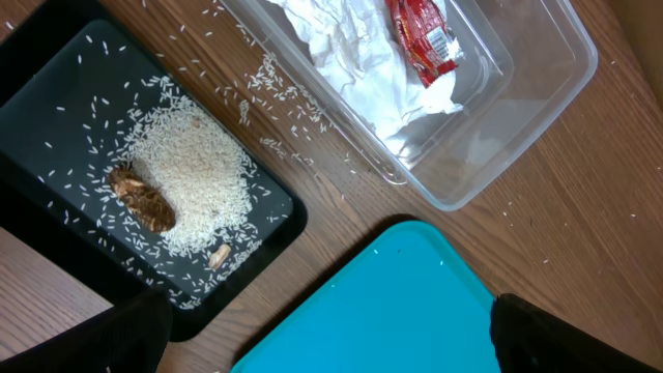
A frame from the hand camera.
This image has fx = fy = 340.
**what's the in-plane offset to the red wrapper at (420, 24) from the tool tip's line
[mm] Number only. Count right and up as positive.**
80, 72

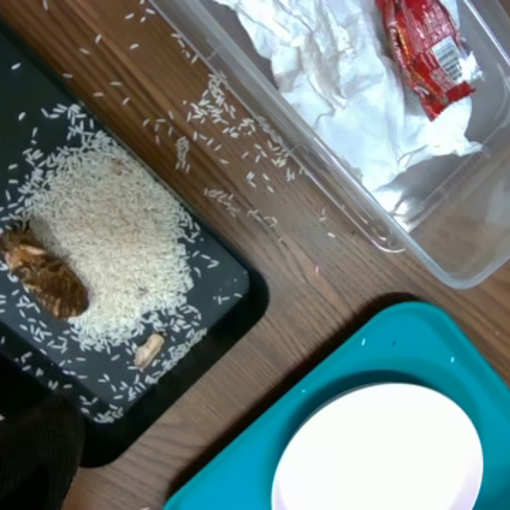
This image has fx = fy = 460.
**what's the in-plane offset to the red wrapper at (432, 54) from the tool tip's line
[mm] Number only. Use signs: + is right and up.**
87, 59

